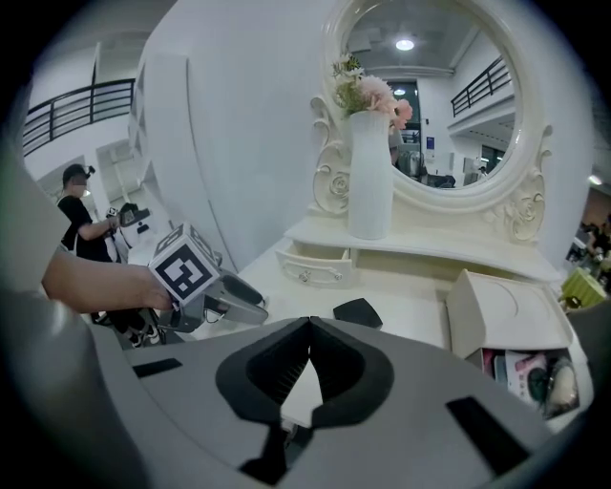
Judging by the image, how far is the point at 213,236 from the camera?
2.650ft

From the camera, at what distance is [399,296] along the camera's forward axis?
0.254 metres

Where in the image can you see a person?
[81,224]

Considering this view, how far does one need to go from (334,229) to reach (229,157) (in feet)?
1.770

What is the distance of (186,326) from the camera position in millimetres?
163

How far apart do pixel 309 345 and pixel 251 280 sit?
30.0 centimetres

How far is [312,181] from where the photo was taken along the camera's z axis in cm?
40.4

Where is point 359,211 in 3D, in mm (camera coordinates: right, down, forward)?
(101, -70, 276)

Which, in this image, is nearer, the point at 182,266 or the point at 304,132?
the point at 182,266

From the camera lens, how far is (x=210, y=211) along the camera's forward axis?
2.491 feet

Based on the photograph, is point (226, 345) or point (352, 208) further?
point (352, 208)

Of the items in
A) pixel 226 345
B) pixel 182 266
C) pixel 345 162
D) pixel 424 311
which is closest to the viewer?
pixel 226 345

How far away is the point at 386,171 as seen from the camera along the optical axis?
0.226 meters

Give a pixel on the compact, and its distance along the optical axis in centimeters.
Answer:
(358,312), 22.0 centimeters

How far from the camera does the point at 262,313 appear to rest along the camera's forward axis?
0.730 feet

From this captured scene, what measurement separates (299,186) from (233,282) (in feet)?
1.092

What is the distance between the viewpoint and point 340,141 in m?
0.294

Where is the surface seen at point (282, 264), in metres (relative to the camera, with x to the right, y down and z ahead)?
(-0.062, 0.041, 0.330)

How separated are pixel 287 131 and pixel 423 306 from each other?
0.546m
